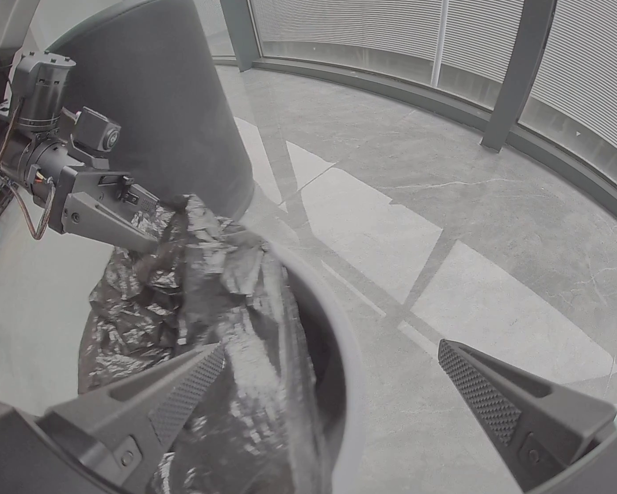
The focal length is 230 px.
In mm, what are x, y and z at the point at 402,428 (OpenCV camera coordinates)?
(128, 262, 263)

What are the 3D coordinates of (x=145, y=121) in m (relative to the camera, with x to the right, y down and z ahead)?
(-0.207, -0.151, 0.229)

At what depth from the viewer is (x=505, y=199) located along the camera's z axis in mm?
423

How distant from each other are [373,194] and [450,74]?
0.55 m

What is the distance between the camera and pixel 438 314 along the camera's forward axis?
13.17 inches

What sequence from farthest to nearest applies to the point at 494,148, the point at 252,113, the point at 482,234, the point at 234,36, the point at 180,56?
the point at 234,36 > the point at 252,113 > the point at 494,148 > the point at 482,234 > the point at 180,56

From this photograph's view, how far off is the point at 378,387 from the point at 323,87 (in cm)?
107.1

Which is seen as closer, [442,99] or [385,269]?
[385,269]

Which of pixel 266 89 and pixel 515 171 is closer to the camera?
pixel 515 171

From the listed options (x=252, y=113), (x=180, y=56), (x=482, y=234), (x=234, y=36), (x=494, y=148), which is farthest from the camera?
(x=234, y=36)

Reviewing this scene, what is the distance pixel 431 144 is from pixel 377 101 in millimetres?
325

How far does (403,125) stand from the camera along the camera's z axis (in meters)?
0.64

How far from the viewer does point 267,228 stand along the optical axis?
0.50 m

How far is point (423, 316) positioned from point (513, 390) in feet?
1.07

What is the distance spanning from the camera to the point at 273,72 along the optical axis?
3.645 feet

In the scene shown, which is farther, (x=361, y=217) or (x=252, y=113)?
(x=252, y=113)

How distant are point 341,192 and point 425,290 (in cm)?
28.4

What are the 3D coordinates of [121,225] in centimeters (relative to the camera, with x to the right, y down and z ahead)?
(-11.9, -1.1, 12.3)

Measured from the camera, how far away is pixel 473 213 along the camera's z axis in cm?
42.2

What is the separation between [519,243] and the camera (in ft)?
1.18

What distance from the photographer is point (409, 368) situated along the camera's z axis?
30.5 centimetres

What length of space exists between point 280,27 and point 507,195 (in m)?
1.34

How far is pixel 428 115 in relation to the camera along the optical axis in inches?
25.98
